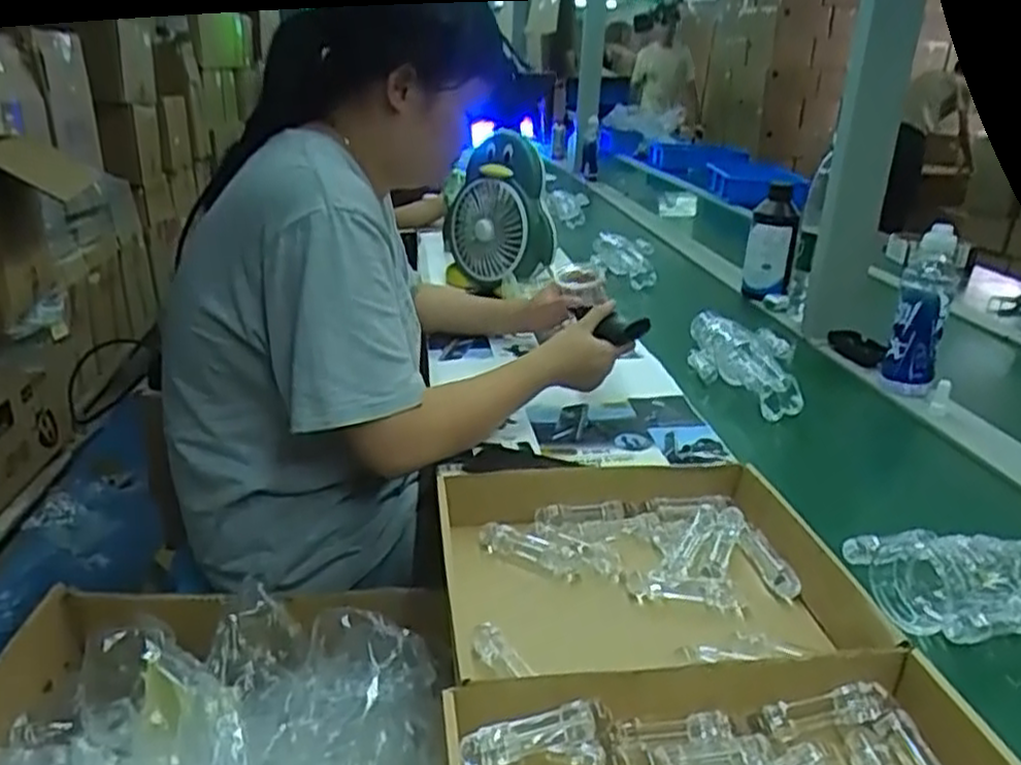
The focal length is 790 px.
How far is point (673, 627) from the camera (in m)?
0.62
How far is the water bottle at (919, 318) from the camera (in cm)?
109.0
